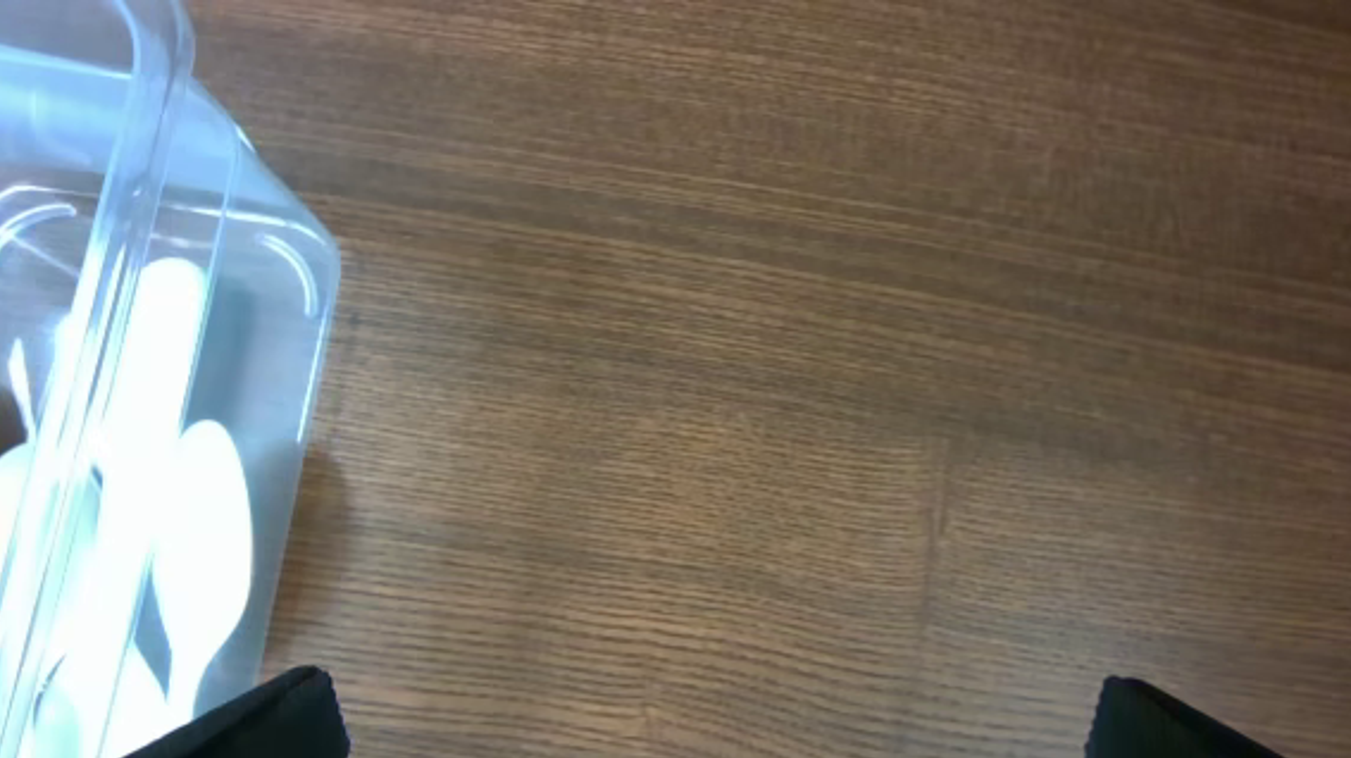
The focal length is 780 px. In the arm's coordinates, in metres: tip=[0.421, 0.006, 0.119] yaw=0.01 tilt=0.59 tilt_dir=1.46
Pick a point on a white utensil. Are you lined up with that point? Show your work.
White utensil: pixel (206, 525)
Going straight down, the gripper lands at: (678, 619)
Error right in the picture ≈ -0.123 m
Error up in the picture ≈ 0.024 m
Picture right, in the arm's axes = (cos(yaw), sin(yaw)) = (cos(0.01), sin(0.01)) = (1.000, 0.010)
Picture up, in the arm's axes = (-sin(yaw), cos(yaw)) = (-0.010, 1.000)
Move = error right × picture right + error up × picture up = -0.123 × (1.000, 0.010) + 0.024 × (-0.010, 1.000) = (-0.123, 0.023) m
Target = tip + move = (0.421, 0.006) + (-0.123, 0.023) = (0.298, 0.029) m
Distance to move = √((-0.123)² + 0.023²) = 0.125 m
Lined up (within 0.02 m)? 0.125 ≥ 0.02, so no
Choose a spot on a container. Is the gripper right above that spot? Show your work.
Container: pixel (127, 206)
Going straight down, the gripper lands at: (678, 619)
Error right in the picture ≈ -0.098 m
Error up in the picture ≈ 0.076 m
Picture right, in the arm's axes = (cos(yaw), sin(yaw)) = (cos(0.01), sin(0.01)) = (1.000, 0.010)
Picture up, in the arm's axes = (-sin(yaw), cos(yaw)) = (-0.010, 1.000)
Move = error right × picture right + error up × picture up = -0.098 × (1.000, 0.010) + 0.076 × (-0.010, 1.000) = (-0.099, 0.075) m
Target = tip + move = (0.421, 0.006) + (-0.099, 0.075) = (0.322, 0.081) m
Distance to move = √((-0.099)² + 0.075²) = 0.124 m
Lined up (within 0.02 m)? 0.124 ≥ 0.02, so no
